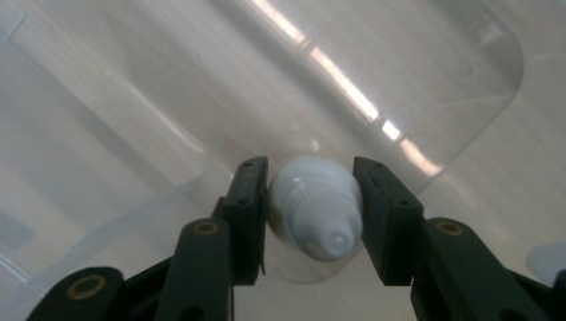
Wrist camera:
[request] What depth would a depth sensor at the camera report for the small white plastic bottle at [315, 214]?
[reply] roughly 74mm
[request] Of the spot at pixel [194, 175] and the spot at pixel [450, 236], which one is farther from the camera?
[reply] the spot at pixel [194, 175]
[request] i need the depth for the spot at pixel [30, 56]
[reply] roughly 153mm
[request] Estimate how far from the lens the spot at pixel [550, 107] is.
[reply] roughly 152mm
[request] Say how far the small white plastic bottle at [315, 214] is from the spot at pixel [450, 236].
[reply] roughly 31mm
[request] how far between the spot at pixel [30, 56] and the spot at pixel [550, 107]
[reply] roughly 277mm
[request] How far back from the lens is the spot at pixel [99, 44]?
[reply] roughly 152mm
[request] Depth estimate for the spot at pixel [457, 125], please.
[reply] roughly 154mm
